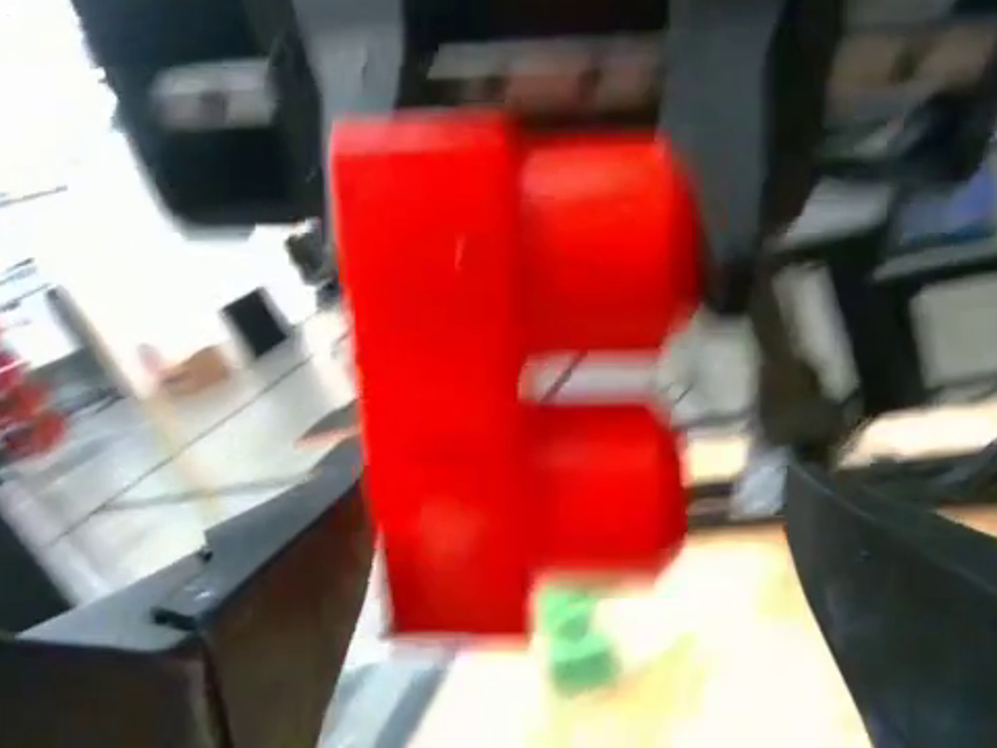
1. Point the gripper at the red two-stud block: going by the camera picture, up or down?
up
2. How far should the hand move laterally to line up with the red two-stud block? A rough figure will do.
0.01 m to the left
